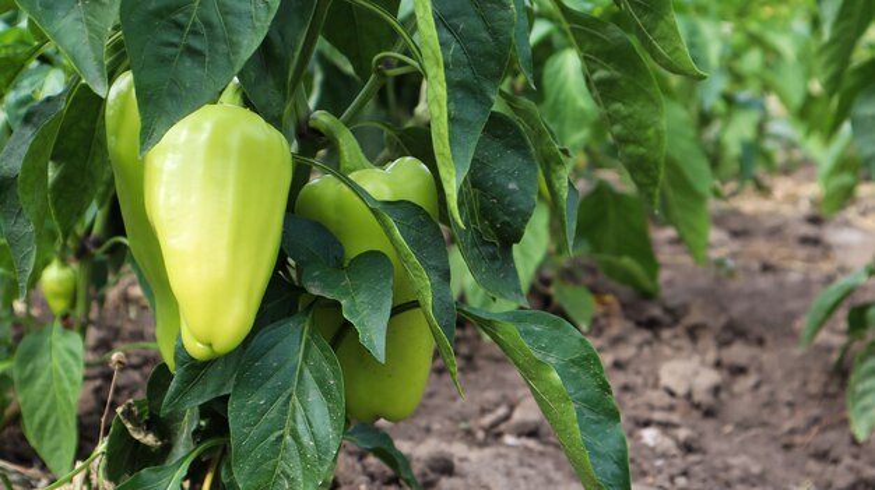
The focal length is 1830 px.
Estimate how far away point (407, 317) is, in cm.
80.0
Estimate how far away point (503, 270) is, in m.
0.790
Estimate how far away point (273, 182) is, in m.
0.725
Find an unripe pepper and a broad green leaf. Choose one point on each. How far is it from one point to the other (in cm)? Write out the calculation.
Unripe pepper: at (137, 208), depth ≈ 74.9 cm
Broad green leaf: at (417, 261), depth ≈ 71.4 cm
Gap in the image plane ≈ 11.7 cm
Depth gap = 74.9 − 71.4 = 3.5 cm
Straight-line distance = √(gap in the image plane² + depth gap²) = √(11.7² + 3.5²) = 12.2 cm
